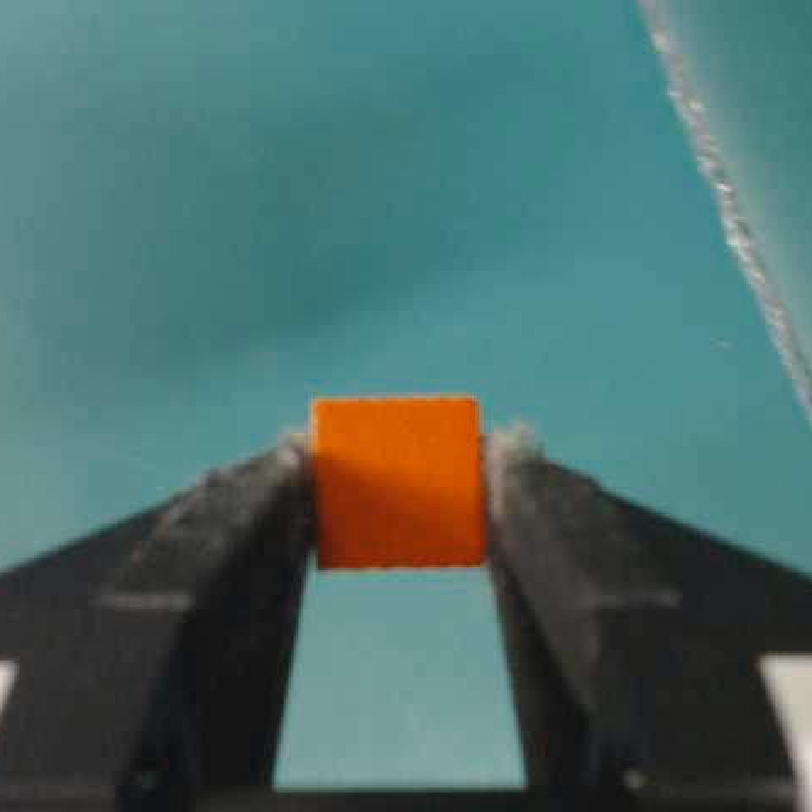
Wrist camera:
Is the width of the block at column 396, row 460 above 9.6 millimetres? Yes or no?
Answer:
Yes.
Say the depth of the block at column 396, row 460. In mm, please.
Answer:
Relative to the camera, the block at column 396, row 460 sits at a depth of 153 millimetres.
